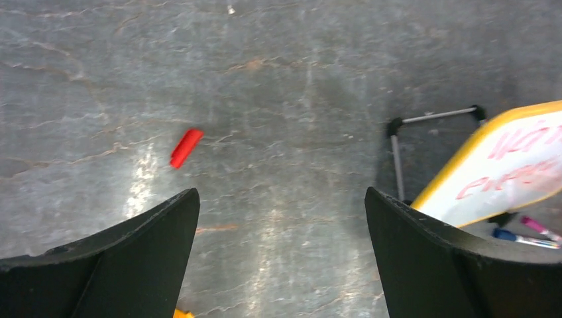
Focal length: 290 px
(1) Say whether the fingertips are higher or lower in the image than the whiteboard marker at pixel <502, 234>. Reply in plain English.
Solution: The fingertips are higher in the image.
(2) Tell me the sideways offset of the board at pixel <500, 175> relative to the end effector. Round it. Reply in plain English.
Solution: Maybe 19 centimetres right.
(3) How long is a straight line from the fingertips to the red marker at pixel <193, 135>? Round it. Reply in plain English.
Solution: 15 centimetres in a straight line.
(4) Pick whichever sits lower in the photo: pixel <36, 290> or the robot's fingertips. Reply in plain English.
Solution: Pixel <36, 290> is lower in the photo.
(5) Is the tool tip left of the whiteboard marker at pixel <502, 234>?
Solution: Yep
